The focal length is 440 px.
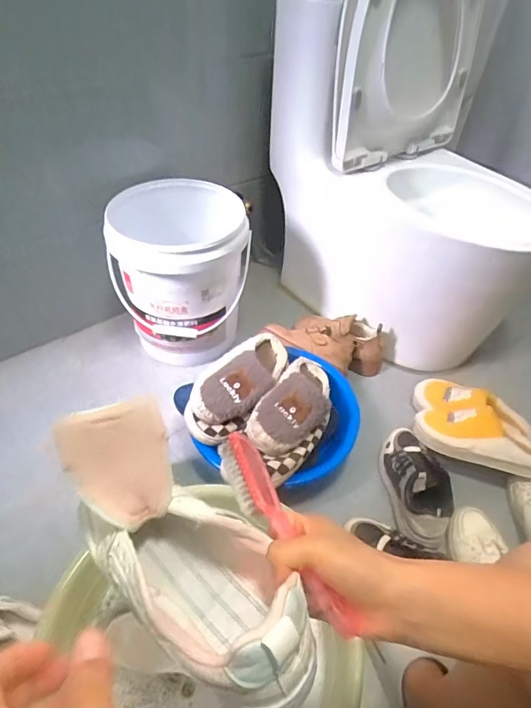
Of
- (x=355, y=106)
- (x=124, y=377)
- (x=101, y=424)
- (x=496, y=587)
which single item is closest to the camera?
(x=496, y=587)

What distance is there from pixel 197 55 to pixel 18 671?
3.725 ft

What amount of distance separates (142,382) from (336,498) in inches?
20.87

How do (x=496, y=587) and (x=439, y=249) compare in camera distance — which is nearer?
(x=496, y=587)

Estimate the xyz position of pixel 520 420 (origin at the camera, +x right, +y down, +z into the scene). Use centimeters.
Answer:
(55.1, 14.4, 95.1)

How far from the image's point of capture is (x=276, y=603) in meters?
0.280

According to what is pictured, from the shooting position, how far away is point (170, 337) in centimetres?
99.2

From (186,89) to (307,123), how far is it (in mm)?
324

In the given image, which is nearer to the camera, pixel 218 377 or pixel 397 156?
pixel 218 377

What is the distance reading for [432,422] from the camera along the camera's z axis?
0.898 meters

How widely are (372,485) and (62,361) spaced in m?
0.786

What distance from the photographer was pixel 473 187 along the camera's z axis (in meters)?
1.008

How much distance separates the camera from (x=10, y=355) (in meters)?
1.084

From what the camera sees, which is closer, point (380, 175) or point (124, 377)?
point (380, 175)

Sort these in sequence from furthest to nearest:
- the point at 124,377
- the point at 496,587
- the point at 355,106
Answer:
the point at 124,377, the point at 355,106, the point at 496,587

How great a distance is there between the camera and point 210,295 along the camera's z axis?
94.8 cm

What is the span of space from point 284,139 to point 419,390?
2.187 ft

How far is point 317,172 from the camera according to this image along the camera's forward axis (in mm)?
1027

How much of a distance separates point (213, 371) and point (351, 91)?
23.68 inches

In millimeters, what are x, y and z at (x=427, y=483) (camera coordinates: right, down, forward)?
(298, 238, 809)

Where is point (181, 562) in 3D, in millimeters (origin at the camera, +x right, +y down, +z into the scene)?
(-72, 180, 379)

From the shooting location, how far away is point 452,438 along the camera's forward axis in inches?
33.79

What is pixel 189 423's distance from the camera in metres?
0.817
